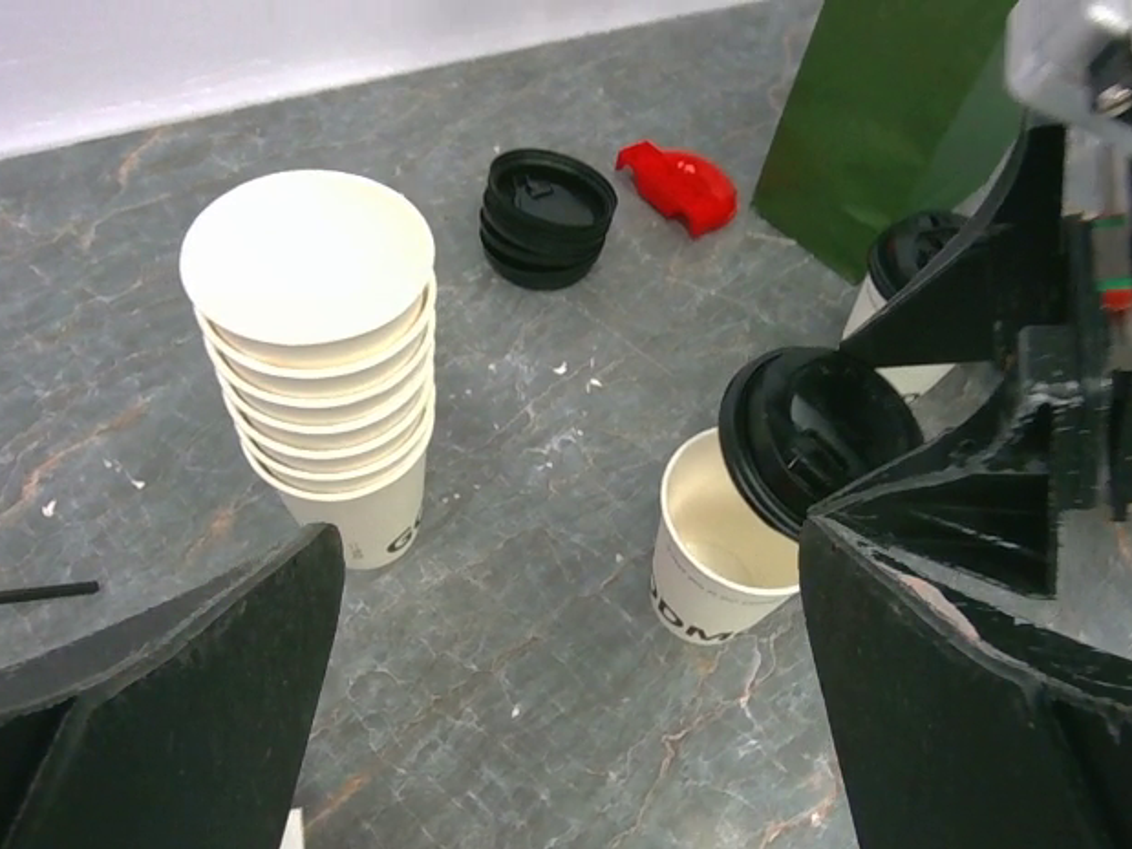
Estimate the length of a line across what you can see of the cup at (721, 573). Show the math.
True size ~ 8.1 cm
Edges: (660, 487), (756, 621)
Size in pixels = sqrt((756 - 660)**2 + (621 - 487)**2) = 165 px
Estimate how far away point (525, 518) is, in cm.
47.3
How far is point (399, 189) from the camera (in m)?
0.617
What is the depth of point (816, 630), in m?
0.137
